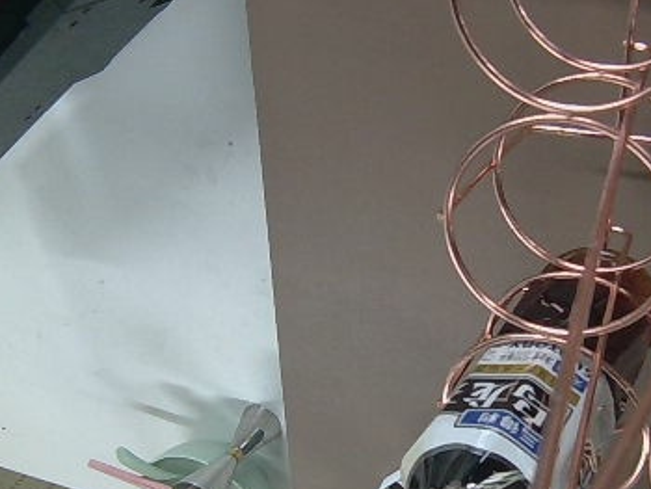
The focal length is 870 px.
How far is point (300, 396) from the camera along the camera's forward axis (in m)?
0.66

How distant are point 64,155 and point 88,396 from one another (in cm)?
28.2

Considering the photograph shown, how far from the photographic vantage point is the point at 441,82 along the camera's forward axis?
49.2 centimetres

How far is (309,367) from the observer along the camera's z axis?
2.094 feet

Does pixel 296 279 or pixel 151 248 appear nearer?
pixel 296 279

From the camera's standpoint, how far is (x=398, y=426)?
0.62 metres

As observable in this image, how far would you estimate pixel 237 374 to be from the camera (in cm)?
83.0

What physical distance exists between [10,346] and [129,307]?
191mm

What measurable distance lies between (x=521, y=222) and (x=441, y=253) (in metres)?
0.06

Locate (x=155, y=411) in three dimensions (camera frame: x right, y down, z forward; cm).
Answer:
(-17.4, 17.3, 90.8)

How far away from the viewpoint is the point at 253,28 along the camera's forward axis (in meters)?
0.53

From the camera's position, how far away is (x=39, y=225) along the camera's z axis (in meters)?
0.85

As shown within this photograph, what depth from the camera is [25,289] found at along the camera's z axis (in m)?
0.91

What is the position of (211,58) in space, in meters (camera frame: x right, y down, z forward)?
(-0.085, -0.140, 0.685)

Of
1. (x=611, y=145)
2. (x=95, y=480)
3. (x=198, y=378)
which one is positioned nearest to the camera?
(x=611, y=145)

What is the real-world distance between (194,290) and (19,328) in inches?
9.65

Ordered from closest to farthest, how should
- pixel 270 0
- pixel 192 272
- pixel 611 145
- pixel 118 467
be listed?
pixel 611 145 < pixel 270 0 < pixel 192 272 < pixel 118 467

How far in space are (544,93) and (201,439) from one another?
562 mm

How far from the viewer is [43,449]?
1.03 m

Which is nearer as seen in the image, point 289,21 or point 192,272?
point 289,21

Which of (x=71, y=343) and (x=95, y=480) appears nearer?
(x=71, y=343)

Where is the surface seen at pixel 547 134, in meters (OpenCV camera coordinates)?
(0.124, -0.061, 0.477)

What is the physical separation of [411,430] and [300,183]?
0.20 metres
